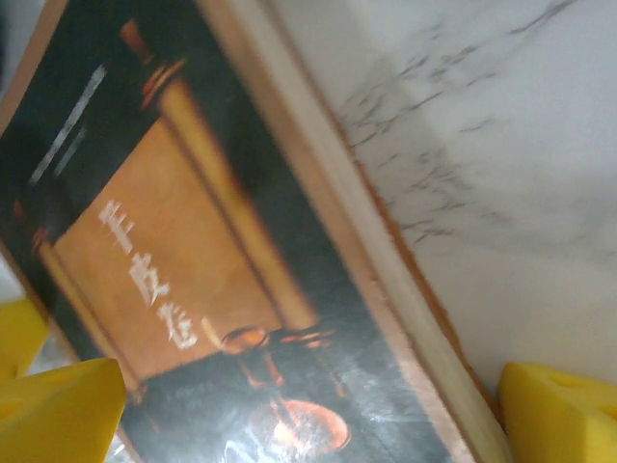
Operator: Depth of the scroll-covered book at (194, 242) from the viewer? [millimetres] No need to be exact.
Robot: 103
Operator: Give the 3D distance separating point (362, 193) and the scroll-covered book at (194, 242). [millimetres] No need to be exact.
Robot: 47
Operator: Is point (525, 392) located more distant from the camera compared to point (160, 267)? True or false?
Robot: False.
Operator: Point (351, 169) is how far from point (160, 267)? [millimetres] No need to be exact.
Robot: 64
